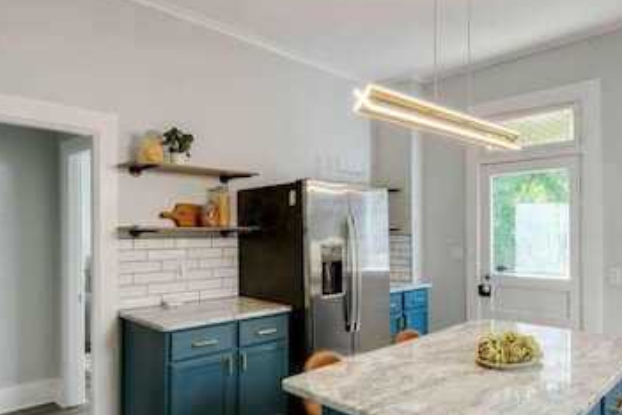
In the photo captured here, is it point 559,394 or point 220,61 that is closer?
point 559,394

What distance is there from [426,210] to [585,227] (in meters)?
1.48

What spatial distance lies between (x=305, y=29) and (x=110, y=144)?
176 cm

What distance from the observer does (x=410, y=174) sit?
4864mm

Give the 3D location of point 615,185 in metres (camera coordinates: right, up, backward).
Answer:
(2.37, 0.17, -3.77)

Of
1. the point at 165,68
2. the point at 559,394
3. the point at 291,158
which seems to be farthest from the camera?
the point at 291,158

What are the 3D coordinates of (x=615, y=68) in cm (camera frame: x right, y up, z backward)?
(237, 108, -380)

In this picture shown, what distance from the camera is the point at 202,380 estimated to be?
2.86m

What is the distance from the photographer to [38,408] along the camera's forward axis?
3.82 meters

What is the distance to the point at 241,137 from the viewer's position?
389cm

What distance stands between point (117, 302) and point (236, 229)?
0.94 m

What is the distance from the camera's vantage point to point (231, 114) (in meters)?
3.82

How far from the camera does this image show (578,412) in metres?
1.47

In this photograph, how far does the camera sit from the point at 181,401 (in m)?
2.75

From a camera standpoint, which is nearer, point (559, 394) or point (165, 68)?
point (559, 394)

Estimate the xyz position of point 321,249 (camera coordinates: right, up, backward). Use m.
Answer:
(0.07, -0.30, -3.43)

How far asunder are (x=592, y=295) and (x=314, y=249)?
90.5 inches

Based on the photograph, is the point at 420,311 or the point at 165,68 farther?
the point at 420,311

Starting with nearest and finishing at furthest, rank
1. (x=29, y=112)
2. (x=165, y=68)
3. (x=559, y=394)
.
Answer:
1. (x=559, y=394)
2. (x=29, y=112)
3. (x=165, y=68)

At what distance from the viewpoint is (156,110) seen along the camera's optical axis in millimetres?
3353

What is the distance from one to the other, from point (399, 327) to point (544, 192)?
1.71 m

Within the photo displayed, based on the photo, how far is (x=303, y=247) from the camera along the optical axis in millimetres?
3319

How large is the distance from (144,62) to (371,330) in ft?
8.47
